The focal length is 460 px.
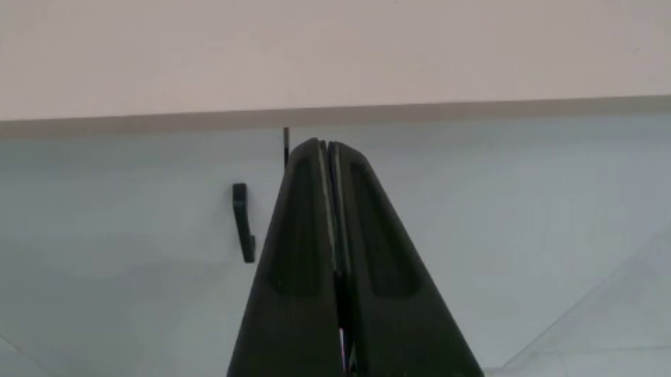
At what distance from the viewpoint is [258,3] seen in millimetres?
367

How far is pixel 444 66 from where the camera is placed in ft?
1.09

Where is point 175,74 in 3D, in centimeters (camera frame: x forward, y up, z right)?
(30.5, 7.8, -11.0)

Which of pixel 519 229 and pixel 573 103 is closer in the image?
pixel 573 103

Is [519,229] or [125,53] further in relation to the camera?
[519,229]

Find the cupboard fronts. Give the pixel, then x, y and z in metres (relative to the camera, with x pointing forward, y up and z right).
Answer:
[56, 268], at (0.449, -0.083, -0.288)

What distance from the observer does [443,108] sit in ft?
1.04

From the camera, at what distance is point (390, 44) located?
0.34 metres

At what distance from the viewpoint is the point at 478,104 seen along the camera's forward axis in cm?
31.7

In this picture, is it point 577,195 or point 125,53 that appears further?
point 577,195

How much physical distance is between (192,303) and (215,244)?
13.4cm

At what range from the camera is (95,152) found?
32.5 cm

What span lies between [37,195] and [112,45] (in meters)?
0.14

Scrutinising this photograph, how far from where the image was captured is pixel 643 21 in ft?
1.24

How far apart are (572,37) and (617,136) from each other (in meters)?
0.08

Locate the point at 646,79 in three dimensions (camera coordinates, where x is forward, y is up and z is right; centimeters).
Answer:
(33.7, 7.7, 21.8)

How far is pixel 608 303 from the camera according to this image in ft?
3.29

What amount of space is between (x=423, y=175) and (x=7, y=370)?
711mm
